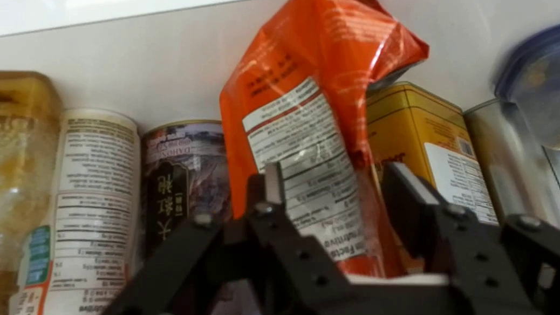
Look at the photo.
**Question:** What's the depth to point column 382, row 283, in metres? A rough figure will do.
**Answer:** 0.10m

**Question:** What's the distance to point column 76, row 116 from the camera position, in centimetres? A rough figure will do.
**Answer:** 25cm

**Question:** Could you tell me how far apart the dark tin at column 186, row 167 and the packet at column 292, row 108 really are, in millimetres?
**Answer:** 114mm

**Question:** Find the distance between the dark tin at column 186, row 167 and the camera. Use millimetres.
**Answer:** 269mm

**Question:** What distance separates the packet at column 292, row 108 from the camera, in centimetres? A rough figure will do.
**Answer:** 18cm

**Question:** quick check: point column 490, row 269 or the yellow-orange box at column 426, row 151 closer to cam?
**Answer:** Point column 490, row 269

